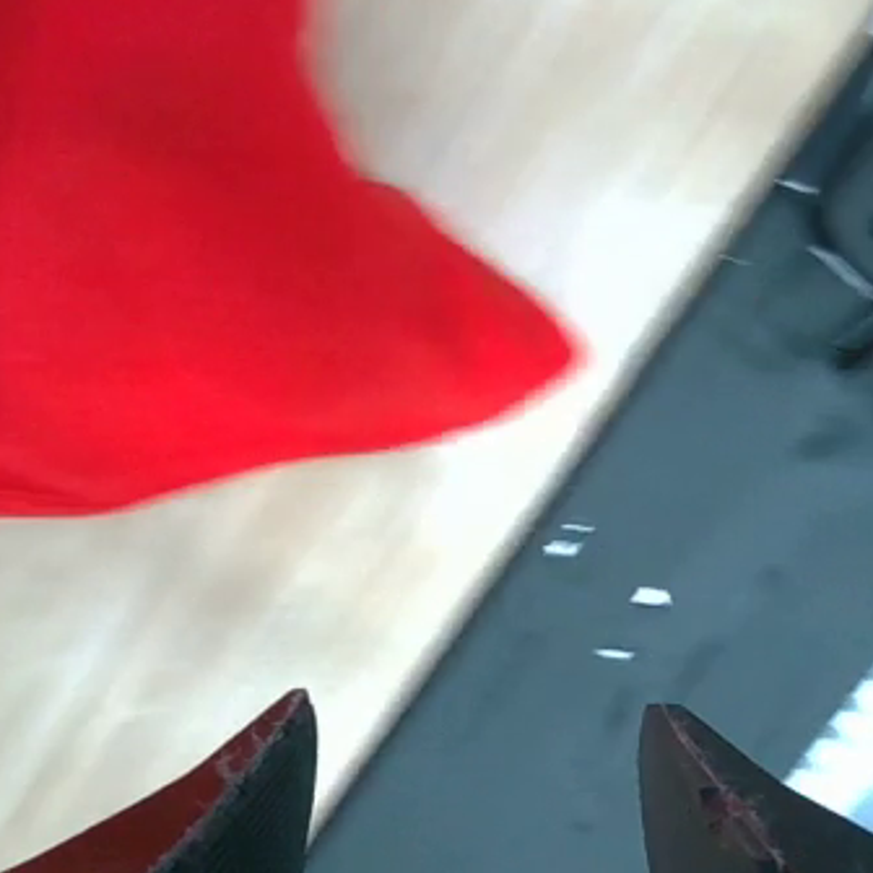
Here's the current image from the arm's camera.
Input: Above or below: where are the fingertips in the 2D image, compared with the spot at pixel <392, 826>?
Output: Above
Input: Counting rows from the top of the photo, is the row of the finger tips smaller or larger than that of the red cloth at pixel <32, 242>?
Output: Larger
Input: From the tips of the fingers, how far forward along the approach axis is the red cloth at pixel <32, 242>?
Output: 9.7 centimetres
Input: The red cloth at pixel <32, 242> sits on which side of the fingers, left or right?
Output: Left
